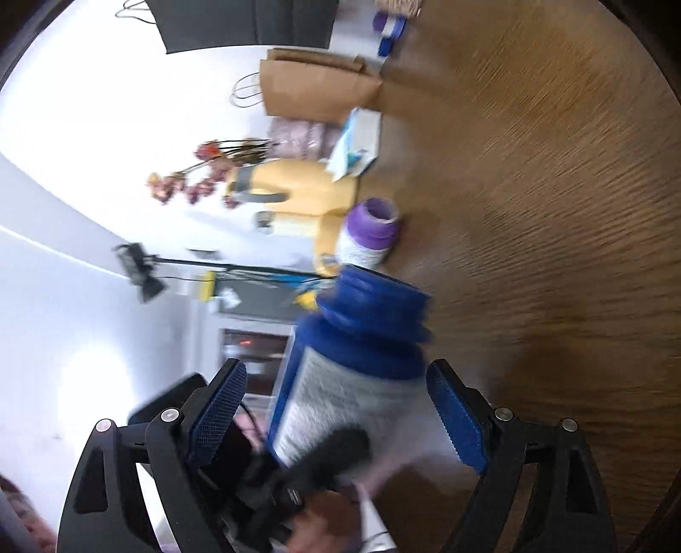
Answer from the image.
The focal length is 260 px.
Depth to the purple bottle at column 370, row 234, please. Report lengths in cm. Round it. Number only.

28

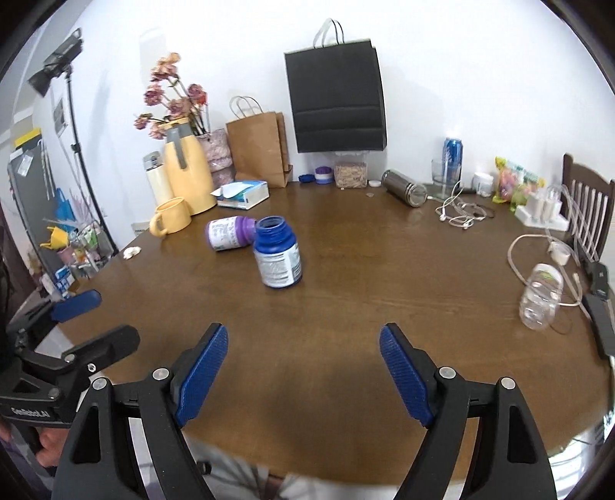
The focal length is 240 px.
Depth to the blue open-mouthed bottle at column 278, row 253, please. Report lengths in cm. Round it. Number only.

32

